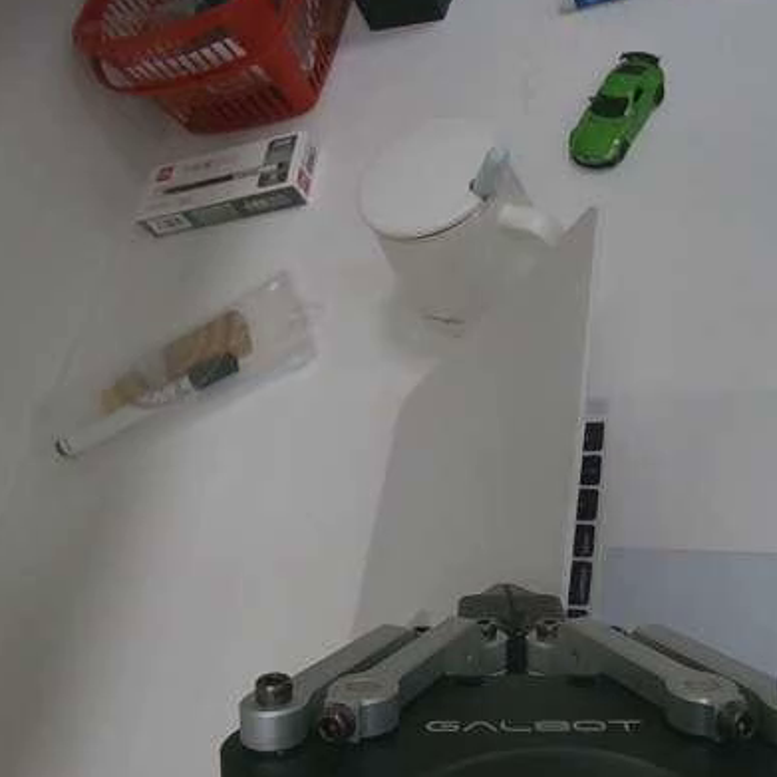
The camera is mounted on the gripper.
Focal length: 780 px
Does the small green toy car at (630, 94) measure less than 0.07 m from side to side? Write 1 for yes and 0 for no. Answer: 1
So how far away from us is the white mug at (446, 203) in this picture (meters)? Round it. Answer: About 0.40 m
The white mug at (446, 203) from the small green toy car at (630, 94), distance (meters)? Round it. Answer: About 0.17 m
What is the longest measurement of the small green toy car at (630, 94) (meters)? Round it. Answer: About 0.09 m
